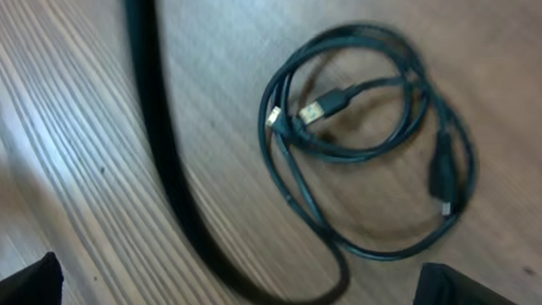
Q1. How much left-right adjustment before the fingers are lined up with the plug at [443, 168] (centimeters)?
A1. Right by 12.8 cm

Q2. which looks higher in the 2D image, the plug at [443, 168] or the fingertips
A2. The plug at [443, 168]

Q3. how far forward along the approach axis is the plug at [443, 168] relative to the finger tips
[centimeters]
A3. 15.0 cm

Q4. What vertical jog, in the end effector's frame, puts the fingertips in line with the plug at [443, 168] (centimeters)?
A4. Down by 5.2 cm

